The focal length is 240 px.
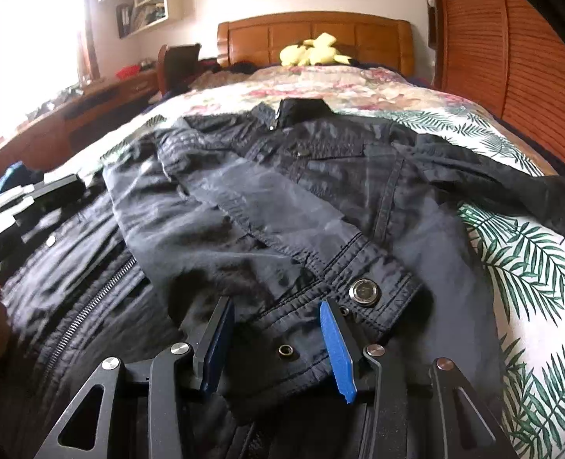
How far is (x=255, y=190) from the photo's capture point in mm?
216

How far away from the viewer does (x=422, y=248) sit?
0.491ft

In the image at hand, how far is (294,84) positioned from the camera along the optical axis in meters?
1.04

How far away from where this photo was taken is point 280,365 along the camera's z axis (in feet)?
0.32

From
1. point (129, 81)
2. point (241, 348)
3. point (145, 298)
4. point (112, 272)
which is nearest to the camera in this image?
point (241, 348)

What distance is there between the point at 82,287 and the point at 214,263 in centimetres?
12.0

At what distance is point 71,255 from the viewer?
0.17 metres

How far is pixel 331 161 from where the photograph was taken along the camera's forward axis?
0.899ft

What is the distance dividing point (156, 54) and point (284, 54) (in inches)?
50.79

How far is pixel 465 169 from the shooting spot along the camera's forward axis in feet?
0.66

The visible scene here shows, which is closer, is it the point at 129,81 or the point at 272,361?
the point at 272,361

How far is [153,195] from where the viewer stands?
0.24 m

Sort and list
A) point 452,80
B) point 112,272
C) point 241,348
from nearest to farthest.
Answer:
point 241,348, point 112,272, point 452,80

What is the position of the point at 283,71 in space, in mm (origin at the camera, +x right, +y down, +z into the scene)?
(12, -994, 1271)

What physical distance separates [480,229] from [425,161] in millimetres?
98

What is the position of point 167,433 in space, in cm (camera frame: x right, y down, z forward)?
(-2.7, 4.8, 3.6)

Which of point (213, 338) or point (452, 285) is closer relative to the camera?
point (213, 338)

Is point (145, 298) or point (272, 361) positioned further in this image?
point (145, 298)

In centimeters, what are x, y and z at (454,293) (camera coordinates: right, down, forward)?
(10.4, 3.7, 11.4)

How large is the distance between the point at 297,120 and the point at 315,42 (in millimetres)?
1404

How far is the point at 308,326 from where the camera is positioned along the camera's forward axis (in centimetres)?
11.2

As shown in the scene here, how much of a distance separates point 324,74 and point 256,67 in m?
0.55

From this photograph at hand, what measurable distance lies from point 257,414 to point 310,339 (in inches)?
1.76
